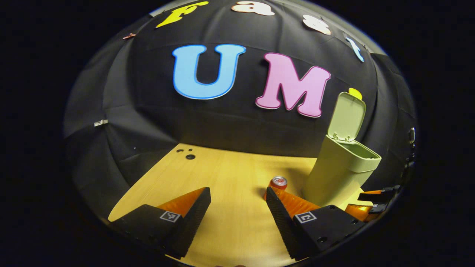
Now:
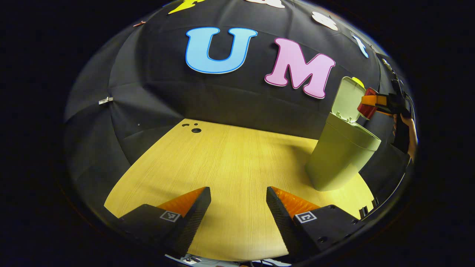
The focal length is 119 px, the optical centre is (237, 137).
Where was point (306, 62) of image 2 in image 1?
[299, 78]
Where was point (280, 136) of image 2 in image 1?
[276, 159]
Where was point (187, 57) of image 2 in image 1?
[175, 81]
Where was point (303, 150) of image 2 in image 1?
[300, 172]
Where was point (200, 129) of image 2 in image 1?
[194, 156]
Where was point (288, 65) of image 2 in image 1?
[280, 84]
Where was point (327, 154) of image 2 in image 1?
[323, 180]
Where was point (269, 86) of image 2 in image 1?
[261, 109]
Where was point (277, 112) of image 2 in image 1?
[271, 135]
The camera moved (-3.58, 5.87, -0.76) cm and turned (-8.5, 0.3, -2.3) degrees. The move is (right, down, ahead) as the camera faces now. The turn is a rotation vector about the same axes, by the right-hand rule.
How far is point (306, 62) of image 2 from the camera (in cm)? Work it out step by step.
Same point in image 1: (299, 78)
Lens distortion: too large to triangulate
Depth by eye ≈ 38.5 cm
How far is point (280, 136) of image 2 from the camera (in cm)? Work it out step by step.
Same point in image 1: (276, 159)
Lens distortion: small
Corrected for the turn = (276, 159) rotated by (8.5, -0.3, 2.3) degrees = (274, 143)
Parallax in y = 143 - 136 = 7 px, too small to triangulate
Depth by eye ≈ 69.8 cm
